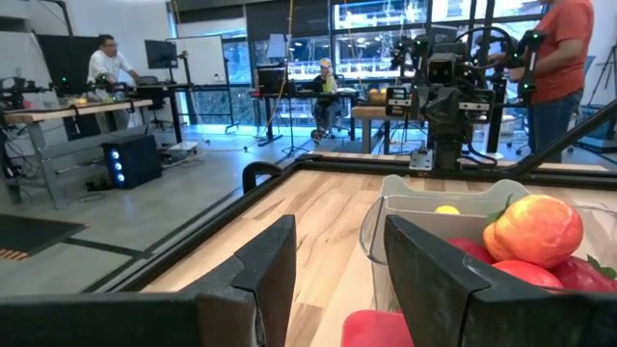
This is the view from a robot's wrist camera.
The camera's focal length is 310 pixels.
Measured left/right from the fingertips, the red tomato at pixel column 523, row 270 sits 17.0 cm right.
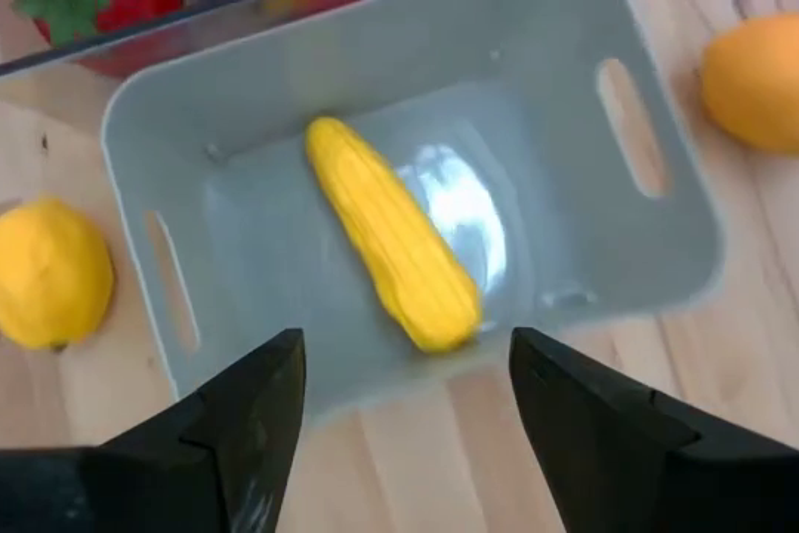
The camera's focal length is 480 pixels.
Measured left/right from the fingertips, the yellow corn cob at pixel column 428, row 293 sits 1.7 cm right.
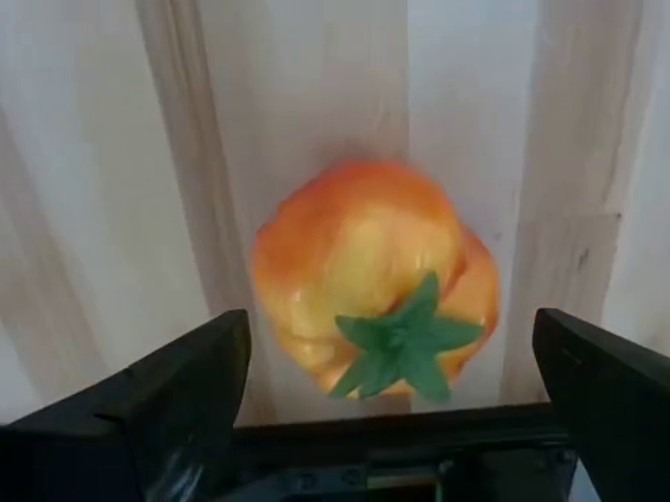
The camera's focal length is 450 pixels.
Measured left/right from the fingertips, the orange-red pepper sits 0.4 cm left.
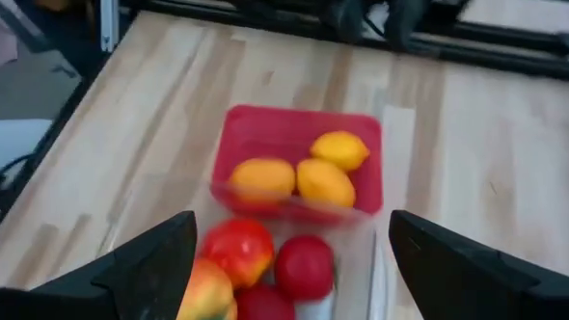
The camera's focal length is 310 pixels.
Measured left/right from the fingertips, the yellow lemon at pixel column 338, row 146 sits 7.9 cm right.
